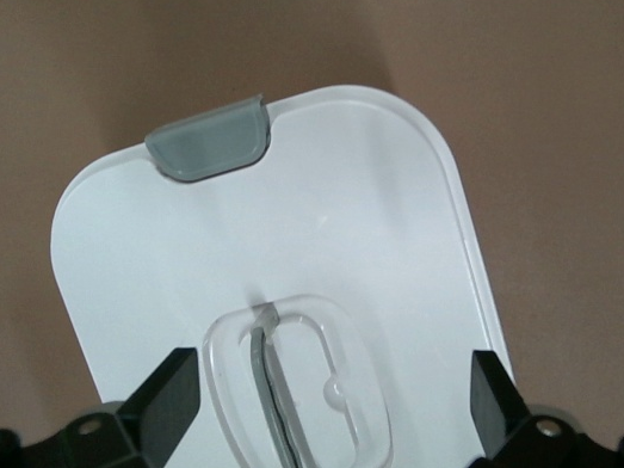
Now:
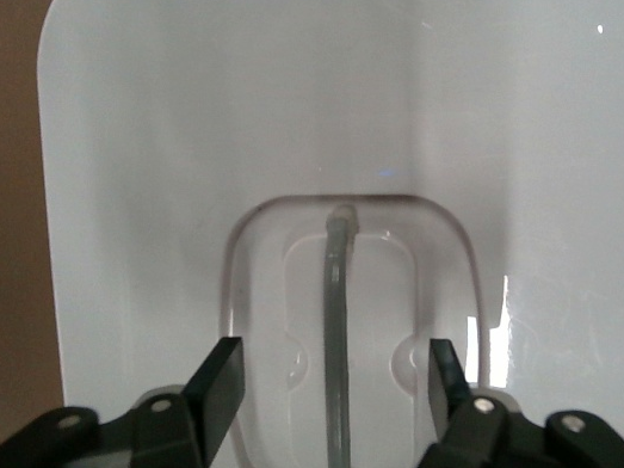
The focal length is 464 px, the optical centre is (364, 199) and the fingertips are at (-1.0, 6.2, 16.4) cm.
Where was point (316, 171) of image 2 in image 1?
[242, 293]
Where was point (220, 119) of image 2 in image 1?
[174, 276]
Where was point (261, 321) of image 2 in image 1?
[236, 389]
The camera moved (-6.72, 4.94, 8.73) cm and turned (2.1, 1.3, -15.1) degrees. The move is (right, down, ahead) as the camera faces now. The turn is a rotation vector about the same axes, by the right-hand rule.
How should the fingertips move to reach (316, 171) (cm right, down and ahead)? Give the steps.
In image 1: (242, 293)
Lens distortion: small
Without the rotation = (242, 293) rotated by (-2.1, -1.3, 15.1) degrees = (207, 274)
Disparity in x = 207 − 316 = -109 px
Pixels from centre = 207 − 364 = -157 px
Depth = (focal length × move right − pixels from centre × move ahead) ÷ disparity = (464 × (-6.72) − (-157) × 8.73) ÷ (-109) = (-3118.08 − (-1370.61)) ÷ (-109) = -1747.47 ÷ (-109) = 16.0 cm
Right of the camera = (x − centre x) × depth ÷ focal length = (316 − 364) × 16.0 ÷ 464 = -1.7 cm
Down from the camera = (y − centre y) × depth ÷ focal length = (171 − 199) × 16.0 ÷ 464 = -1.0 cm
From the fingertips = (right, down, depth) − fingertips = (-1.7, -1.0, 16.0) − (-1.0, 6.2, 16.4) = (-0.7, -7.2, -0.4) cm
Between the fingers? no
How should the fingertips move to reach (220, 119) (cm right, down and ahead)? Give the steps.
In image 1: (174, 276)
Lens distortion: small
Without the rotation = (174, 276) rotated by (-2.1, -1.3, 15.1) degrees = (145, 240)
Disparity in y = 240 − 119 = 121 px
Pixels from centre = 240 − 199 = 41 px
Depth = (focal length × move down − pixels from centre × move ahead) ÷ disparity = (464 × 4.94 − 41 × 8.73) ÷ 121 = (2292.16 − 357.93) ÷ 121 = 1934.23 ÷ 121 = 16.0 cm
Right of the camera = (x − centre x) × depth ÷ focal length = (220 − 364) × 16.0 ÷ 464 = -5.0 cm
Down from the camera = (y − centre y) × depth ÷ focal length = (119 − 199) × 16.0 ÷ 464 = -2.8 cm
From the fingertips = (right, down, depth) − fingertips = (-5.0, -2.8, 16.0) − (-1.0, 6.2, 16.4) = (-4.0, -9.0, -0.4) cm
Between the fingers? no
